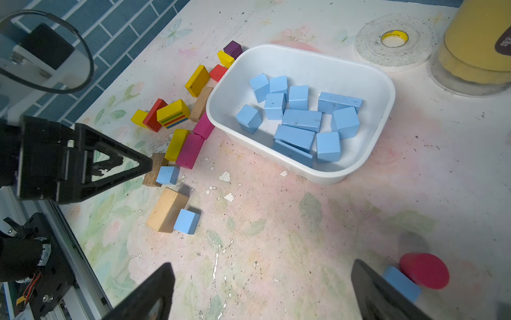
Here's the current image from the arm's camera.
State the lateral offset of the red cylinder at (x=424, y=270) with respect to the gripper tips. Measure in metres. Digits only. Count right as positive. 0.164
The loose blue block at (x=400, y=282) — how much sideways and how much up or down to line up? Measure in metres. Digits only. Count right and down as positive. (0.150, 0.100)
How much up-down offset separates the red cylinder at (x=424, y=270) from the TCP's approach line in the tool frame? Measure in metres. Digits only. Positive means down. 0.077
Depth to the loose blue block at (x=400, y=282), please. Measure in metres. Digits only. 0.190
